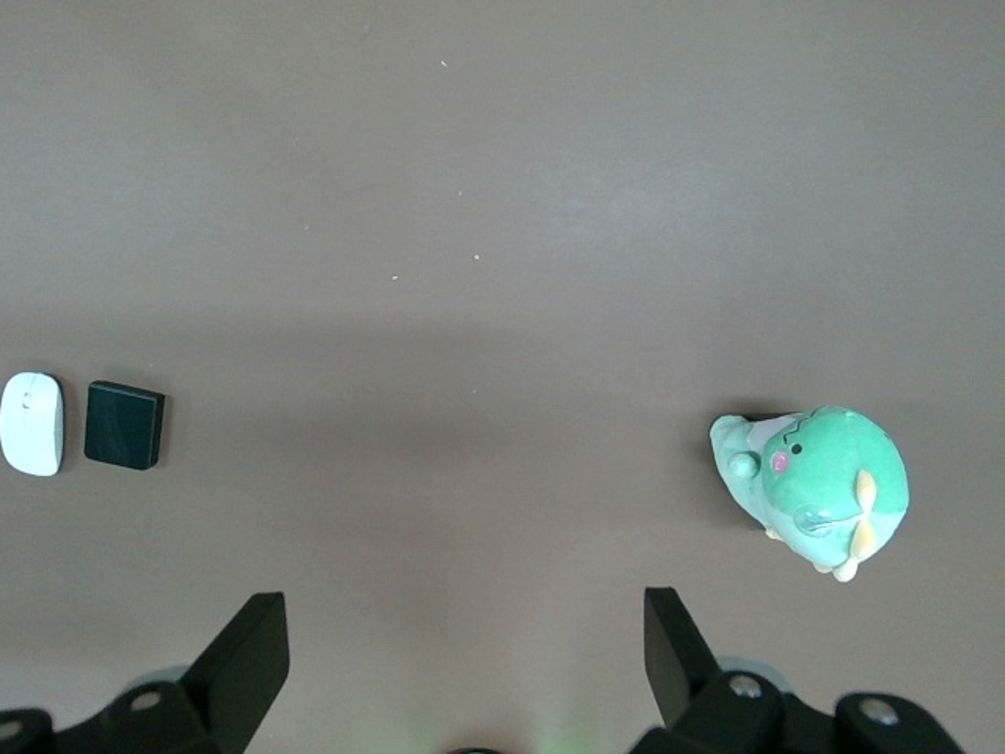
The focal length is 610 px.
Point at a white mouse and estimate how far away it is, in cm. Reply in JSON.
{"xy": [33, 396], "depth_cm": 62.1}
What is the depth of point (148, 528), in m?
0.669
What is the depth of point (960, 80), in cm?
54.2
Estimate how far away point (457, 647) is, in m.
0.679
